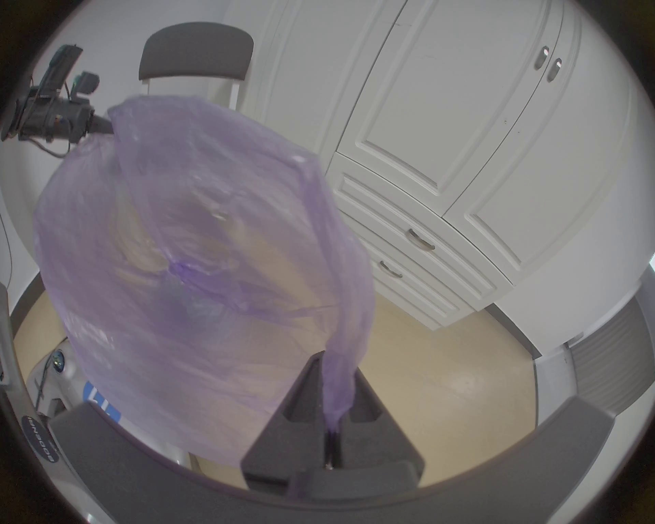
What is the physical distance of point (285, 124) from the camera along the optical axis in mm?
533

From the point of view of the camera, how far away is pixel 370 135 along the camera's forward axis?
0.446 m

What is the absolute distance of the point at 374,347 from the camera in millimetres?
634

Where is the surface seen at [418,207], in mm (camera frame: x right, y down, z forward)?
(282, -169, 498)

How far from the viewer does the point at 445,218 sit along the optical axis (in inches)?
18.80

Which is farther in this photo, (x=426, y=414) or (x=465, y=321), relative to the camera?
(x=465, y=321)

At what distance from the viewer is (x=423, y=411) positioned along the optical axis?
0.512 meters

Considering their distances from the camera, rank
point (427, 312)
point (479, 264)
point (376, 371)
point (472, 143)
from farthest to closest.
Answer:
point (427, 312) > point (376, 371) > point (479, 264) > point (472, 143)

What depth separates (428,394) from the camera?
56.5 centimetres

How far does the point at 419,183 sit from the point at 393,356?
2.079 feet

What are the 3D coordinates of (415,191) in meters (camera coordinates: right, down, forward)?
(0.267, -0.215, 0.481)

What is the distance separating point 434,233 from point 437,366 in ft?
2.009

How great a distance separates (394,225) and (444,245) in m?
0.182

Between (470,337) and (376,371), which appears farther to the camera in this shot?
(470,337)

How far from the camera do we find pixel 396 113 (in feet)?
1.232

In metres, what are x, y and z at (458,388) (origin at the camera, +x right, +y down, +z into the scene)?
(0.636, 0.606, 0.620)

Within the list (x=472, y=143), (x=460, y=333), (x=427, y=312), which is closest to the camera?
(x=472, y=143)

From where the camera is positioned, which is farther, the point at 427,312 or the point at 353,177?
the point at 427,312

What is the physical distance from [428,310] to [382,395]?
0.407 m

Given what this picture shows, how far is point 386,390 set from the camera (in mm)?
537

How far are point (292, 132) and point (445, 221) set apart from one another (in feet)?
1.975

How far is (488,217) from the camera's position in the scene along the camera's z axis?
0.405 m

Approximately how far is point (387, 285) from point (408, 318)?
0.689 feet
